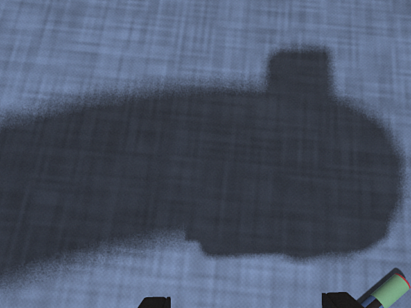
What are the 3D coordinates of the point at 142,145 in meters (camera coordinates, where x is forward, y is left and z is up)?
(0.241, 0.041, 0.006)

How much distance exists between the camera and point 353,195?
0.229 meters

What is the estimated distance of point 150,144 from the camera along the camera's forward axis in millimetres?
241

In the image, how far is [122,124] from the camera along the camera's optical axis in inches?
9.65

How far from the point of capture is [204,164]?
0.236 m

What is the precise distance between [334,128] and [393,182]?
0.050 meters

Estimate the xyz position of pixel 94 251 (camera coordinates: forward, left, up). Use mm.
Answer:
(221, 65, -57)

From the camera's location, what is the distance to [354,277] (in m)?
0.215

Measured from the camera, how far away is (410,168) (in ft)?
0.769

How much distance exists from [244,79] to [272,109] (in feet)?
0.094

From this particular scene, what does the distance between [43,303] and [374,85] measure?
0.248m

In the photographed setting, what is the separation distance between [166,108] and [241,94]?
51 millimetres

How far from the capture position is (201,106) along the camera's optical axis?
249 mm

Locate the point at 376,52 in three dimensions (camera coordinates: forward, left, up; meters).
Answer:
(0.260, -0.121, 0.072)

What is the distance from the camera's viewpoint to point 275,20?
0.269m

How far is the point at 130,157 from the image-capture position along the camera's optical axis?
0.782 ft
